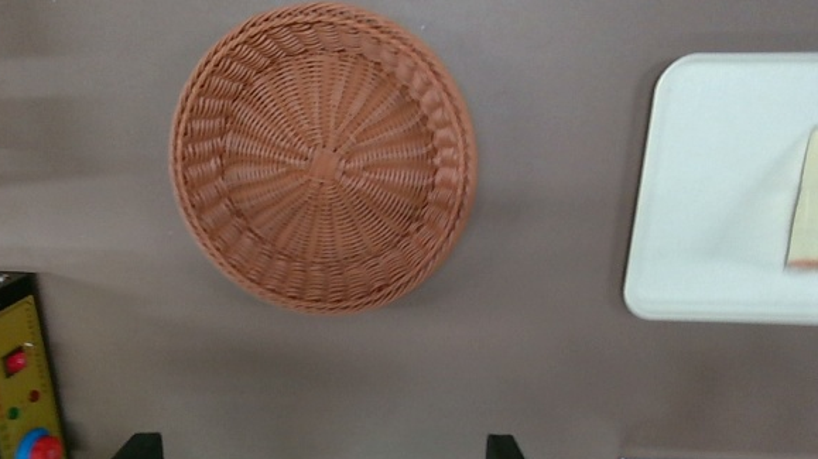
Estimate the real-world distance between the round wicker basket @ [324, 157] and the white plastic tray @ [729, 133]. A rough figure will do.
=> ~16 in.
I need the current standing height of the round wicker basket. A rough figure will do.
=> ~2 in.
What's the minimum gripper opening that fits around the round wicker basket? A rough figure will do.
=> ~11 in.
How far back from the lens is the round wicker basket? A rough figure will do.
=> ~22 in.
